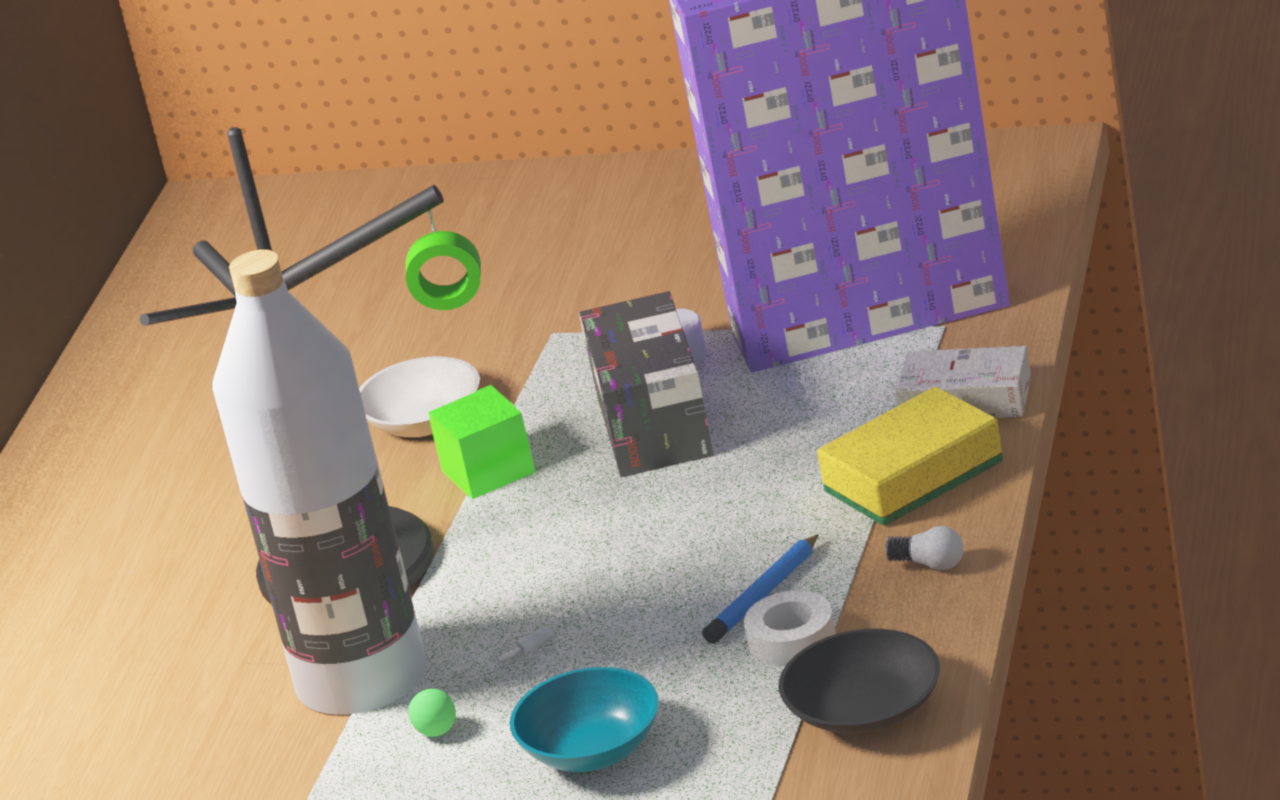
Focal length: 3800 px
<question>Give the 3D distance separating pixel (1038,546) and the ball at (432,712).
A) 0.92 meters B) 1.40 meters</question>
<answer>A</answer>
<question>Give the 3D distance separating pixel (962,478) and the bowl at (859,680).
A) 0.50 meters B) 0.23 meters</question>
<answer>B</answer>
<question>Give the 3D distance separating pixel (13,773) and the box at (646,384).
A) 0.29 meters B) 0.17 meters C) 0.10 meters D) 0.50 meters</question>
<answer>D</answer>
